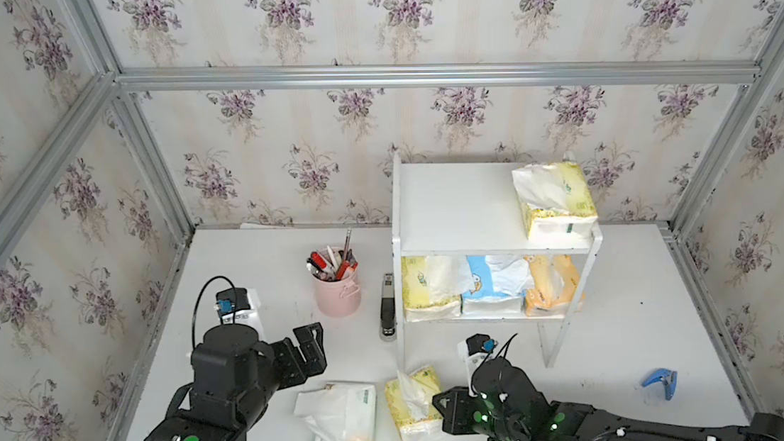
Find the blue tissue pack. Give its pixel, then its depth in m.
(484, 298), 0.835 m
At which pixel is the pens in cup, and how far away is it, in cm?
(330, 266), 102.3 cm
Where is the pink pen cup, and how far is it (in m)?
(336, 298), 1.009 m
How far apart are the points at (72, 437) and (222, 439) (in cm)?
52.1
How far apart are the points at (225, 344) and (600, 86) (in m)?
0.863
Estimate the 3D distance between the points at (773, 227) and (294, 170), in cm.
97.2
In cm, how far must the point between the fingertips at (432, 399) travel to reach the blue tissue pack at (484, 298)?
18.5
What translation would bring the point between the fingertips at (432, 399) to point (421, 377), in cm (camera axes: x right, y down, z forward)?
-1.8, -2.9, 3.7
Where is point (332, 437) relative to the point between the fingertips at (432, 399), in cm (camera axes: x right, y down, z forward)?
-16.3, 6.1, -0.1
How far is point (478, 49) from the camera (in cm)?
96.3
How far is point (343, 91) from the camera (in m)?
1.021
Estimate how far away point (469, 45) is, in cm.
95.1
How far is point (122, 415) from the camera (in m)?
0.975
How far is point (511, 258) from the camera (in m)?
0.858
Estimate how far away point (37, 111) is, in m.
0.793
